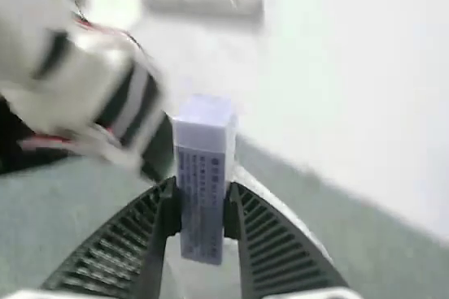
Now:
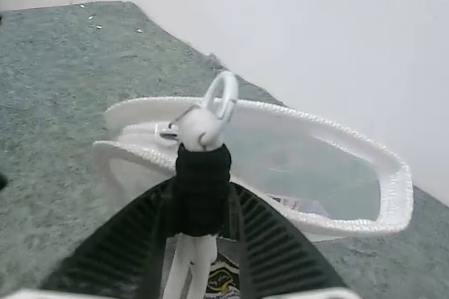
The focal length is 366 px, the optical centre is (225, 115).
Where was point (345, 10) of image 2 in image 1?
out of view
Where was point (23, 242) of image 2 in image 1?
out of view
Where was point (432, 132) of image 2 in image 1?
out of view
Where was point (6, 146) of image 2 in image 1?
hidden
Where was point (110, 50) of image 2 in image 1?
hidden
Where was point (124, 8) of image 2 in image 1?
hidden
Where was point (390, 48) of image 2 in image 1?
out of view
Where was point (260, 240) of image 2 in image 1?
on the gripper
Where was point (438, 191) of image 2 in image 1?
out of view
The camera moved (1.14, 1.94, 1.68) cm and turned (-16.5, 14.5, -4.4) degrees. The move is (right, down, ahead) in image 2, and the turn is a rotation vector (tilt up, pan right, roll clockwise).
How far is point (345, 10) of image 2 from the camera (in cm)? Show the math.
Match in image 1: out of view, so can't triangulate
Depth ≈ 46.7 cm
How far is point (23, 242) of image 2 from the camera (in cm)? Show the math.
Match in image 1: out of view, so can't triangulate
Depth ≈ 28.1 cm
